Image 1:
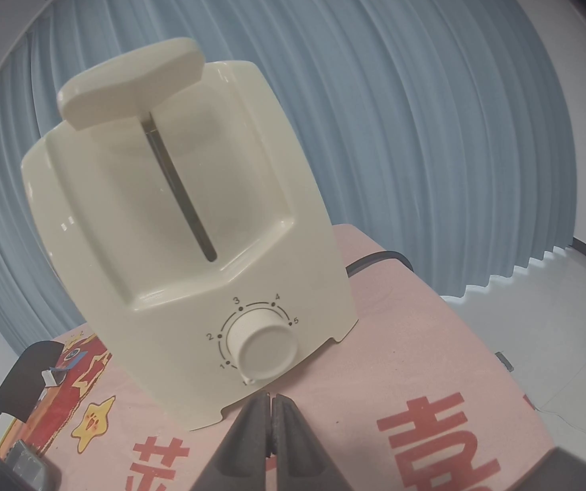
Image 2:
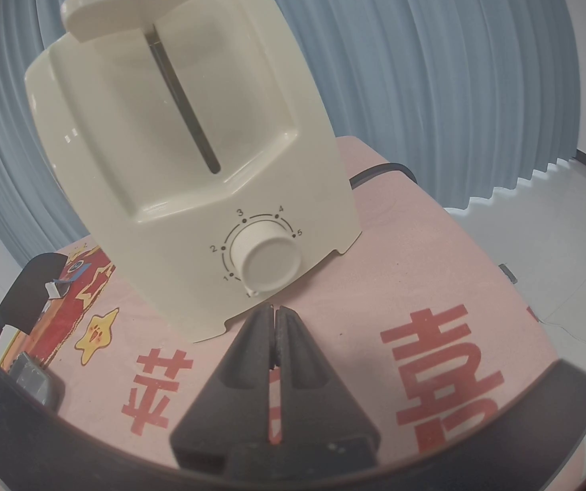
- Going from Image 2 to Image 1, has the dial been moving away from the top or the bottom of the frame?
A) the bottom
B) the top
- B
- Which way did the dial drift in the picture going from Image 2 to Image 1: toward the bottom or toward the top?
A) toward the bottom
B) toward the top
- A
